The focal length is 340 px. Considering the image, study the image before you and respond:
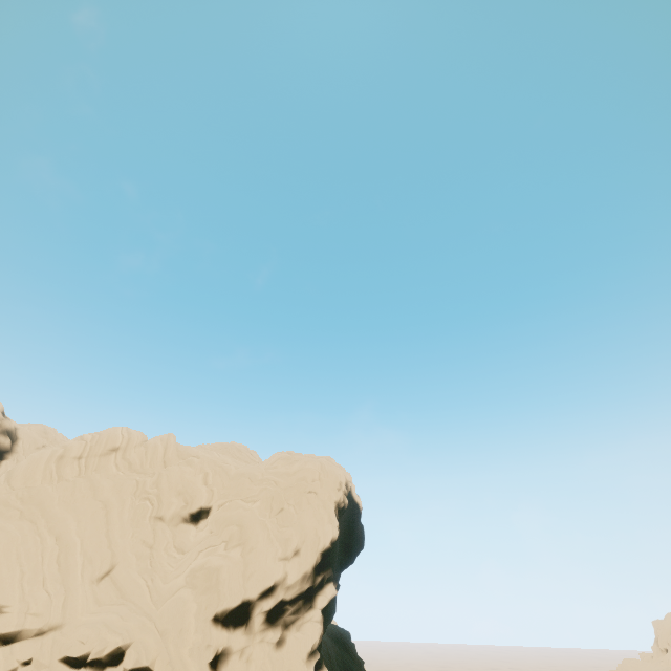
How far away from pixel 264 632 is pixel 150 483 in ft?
56.3

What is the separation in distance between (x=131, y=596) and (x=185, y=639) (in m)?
5.72

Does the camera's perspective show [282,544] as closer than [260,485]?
Yes

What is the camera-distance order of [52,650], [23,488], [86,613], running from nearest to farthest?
1. [52,650]
2. [86,613]
3. [23,488]

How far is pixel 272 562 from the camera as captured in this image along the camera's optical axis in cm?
2664

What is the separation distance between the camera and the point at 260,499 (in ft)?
102

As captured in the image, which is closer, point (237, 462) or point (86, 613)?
point (86, 613)

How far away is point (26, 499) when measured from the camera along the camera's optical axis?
2867 cm

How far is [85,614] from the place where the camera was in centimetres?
2297

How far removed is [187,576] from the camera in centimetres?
2553

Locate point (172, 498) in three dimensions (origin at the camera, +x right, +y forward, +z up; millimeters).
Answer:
(-15542, 31984, -15542)

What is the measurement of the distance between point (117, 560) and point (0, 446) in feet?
266

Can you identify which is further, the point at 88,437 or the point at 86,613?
the point at 88,437

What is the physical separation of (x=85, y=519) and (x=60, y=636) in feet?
28.8

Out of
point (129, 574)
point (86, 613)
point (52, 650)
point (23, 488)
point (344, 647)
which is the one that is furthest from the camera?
point (344, 647)

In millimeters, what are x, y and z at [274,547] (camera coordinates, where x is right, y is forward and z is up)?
(-4984, 27266, -17254)

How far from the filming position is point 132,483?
1284 inches

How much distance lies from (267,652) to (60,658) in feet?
42.1

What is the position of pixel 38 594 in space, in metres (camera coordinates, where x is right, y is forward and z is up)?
(-19.68, 22.22, -17.18)

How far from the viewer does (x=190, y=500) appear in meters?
31.9

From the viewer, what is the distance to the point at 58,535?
85.7ft

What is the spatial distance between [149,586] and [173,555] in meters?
3.01

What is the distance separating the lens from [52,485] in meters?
30.7
